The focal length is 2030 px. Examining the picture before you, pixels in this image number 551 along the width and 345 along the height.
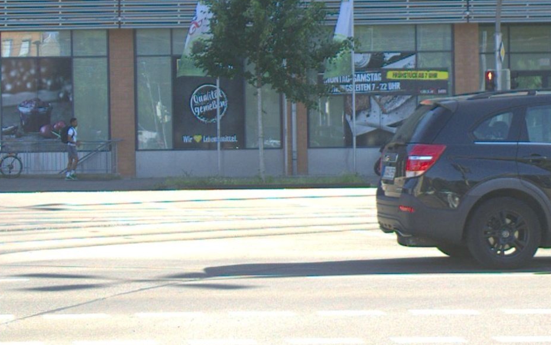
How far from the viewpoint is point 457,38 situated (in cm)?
6302

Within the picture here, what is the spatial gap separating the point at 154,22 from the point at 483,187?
43809 millimetres

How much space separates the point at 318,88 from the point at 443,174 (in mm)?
35752

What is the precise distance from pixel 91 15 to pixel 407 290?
46234 mm

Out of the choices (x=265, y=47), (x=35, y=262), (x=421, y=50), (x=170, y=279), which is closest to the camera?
(x=170, y=279)

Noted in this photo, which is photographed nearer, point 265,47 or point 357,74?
point 265,47

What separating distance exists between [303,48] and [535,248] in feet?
113

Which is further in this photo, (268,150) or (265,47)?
(268,150)

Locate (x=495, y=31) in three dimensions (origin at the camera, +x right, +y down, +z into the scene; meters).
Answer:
(6.82, -4.36, 62.99)

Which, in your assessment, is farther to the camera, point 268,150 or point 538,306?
point 268,150

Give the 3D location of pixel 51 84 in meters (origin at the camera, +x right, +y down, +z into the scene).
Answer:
(-6.98, -2.72, 63.13)

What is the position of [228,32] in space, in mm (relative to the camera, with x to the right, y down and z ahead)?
(-1407, -4170, 60547)

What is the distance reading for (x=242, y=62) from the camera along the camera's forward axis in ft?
179

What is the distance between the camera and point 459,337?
547 inches

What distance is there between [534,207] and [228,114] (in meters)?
43.9

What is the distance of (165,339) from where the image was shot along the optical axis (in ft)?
44.7

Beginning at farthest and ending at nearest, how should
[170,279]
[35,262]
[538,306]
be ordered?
[35,262] → [170,279] → [538,306]

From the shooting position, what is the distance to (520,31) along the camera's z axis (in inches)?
2563

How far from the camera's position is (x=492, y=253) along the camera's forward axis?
1933 centimetres

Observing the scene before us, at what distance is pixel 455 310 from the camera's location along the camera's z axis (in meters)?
15.4

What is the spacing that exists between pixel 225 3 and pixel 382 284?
3603 centimetres

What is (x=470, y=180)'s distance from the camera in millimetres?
19199

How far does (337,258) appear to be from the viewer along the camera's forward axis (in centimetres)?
2092
